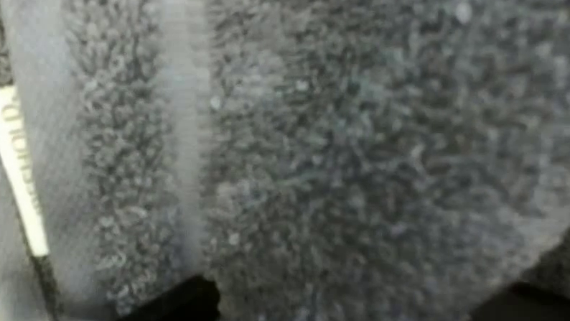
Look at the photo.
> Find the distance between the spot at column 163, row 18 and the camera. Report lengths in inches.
4.4 inches.
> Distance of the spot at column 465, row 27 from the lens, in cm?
7.9 centimetres.
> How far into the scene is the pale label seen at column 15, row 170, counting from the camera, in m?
0.118 metres.
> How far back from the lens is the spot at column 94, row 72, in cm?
11.1 centimetres.
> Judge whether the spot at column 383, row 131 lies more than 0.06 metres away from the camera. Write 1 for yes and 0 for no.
1
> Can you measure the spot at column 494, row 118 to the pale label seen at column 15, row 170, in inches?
4.0 inches.
